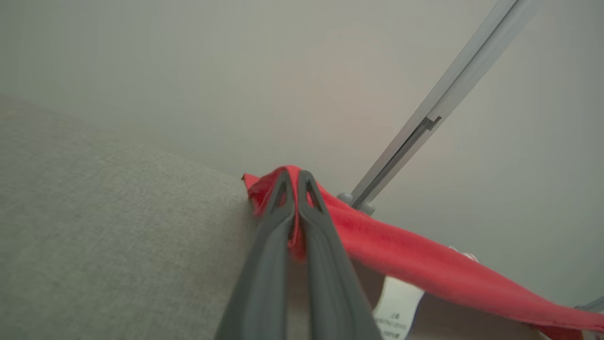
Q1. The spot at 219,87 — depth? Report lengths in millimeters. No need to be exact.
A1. Approximately 470mm.

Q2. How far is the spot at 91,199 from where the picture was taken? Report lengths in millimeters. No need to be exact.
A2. 174mm, roughly.

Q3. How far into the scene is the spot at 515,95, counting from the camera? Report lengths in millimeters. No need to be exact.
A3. Depth: 452mm.

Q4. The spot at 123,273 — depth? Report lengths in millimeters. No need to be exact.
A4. The depth is 143mm.

